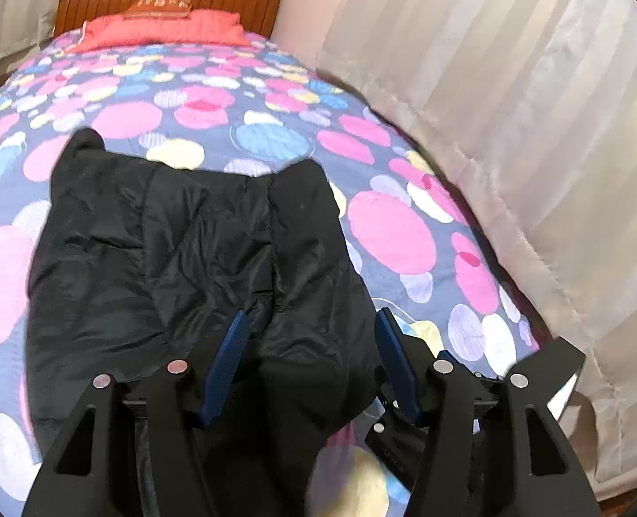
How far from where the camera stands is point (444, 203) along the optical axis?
552 millimetres

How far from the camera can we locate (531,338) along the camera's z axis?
413mm

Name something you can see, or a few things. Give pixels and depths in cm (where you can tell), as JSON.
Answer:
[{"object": "black jacket", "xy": [188, 262]}, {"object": "bed", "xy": [400, 226], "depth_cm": 43.9}]

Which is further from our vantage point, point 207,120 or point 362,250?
point 207,120

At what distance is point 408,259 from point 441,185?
328 millimetres

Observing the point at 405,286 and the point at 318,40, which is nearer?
the point at 405,286

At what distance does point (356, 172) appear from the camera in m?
0.497

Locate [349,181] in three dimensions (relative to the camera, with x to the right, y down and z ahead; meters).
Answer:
(0.055, -0.137, 0.469)

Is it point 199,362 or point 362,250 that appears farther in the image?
point 362,250

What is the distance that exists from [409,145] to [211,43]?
102.6 cm

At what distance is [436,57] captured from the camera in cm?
52.1

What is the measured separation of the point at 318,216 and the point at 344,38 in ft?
3.053

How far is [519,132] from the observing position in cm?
37.3

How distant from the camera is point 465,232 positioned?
511mm

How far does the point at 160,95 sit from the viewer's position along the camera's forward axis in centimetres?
46.3

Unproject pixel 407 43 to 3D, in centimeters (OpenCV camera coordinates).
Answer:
(26.3, -61.5, 57.3)

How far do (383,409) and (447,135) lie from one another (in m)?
0.622

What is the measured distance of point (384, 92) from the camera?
0.685 meters
